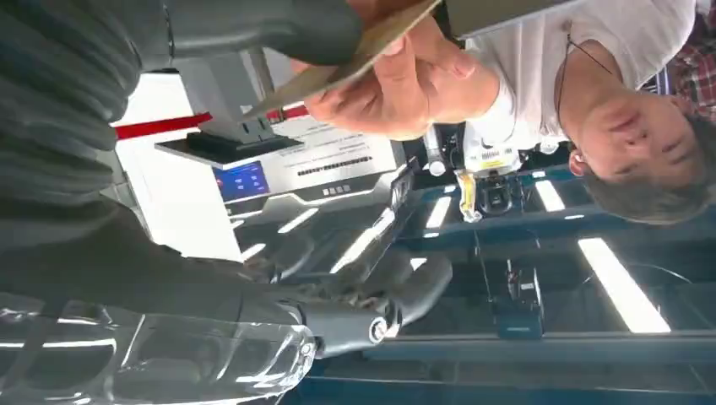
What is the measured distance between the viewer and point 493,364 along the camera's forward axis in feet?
6.745

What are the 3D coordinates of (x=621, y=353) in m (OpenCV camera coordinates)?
(1.290, 0.726, 1.770)

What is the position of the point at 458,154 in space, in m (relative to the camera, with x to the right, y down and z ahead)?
(0.542, -0.275, 1.989)

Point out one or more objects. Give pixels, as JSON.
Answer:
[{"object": "thin tan cardboard-coloured card", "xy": [372, 48]}]

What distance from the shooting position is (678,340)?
1.665m

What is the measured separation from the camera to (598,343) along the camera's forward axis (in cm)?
180.3

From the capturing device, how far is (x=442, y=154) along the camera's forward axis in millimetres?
2007

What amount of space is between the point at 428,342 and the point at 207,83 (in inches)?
72.29

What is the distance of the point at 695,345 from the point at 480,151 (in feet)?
4.269

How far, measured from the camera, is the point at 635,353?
1.748 metres

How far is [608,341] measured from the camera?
178.7 centimetres

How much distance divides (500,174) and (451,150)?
11.33 inches

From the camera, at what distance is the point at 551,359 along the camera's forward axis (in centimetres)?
191.3

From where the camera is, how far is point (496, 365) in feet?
6.725
